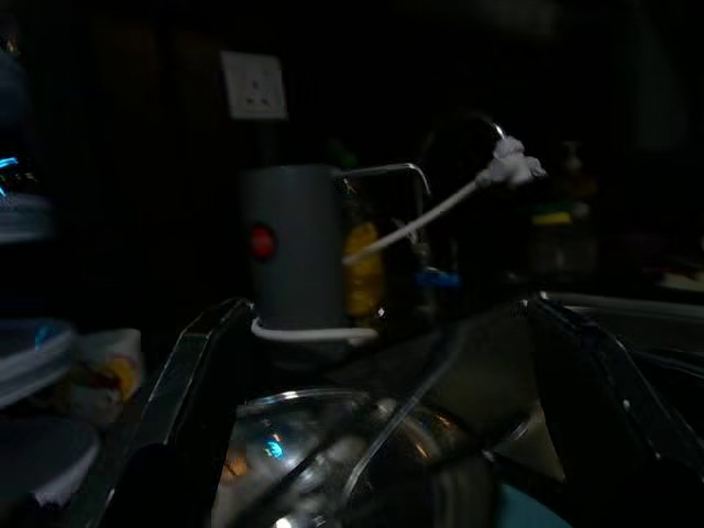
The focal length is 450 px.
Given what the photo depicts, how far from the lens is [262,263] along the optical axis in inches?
21.24

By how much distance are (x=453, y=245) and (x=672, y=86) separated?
0.631m

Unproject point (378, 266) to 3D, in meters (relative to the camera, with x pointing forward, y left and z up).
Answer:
(0.689, -0.033, -0.016)

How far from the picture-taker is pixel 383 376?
58.2cm

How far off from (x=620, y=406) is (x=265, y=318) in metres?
0.512

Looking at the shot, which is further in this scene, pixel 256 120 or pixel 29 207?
pixel 256 120

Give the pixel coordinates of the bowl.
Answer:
[329,461]

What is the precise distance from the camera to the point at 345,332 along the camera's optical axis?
53.4 centimetres

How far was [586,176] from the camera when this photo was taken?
1.014m

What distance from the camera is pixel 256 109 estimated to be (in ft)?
2.044

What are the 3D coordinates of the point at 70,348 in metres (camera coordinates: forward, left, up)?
(0.352, 0.226, -0.073)

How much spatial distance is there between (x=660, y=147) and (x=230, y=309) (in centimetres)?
111.3

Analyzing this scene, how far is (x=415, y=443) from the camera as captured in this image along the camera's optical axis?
236 millimetres

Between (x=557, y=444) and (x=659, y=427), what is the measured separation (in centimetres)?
3.3

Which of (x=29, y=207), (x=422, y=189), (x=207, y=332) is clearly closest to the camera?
(x=207, y=332)

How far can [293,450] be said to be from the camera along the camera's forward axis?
0.785ft

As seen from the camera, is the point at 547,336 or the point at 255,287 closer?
the point at 547,336

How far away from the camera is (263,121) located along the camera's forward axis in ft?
2.066
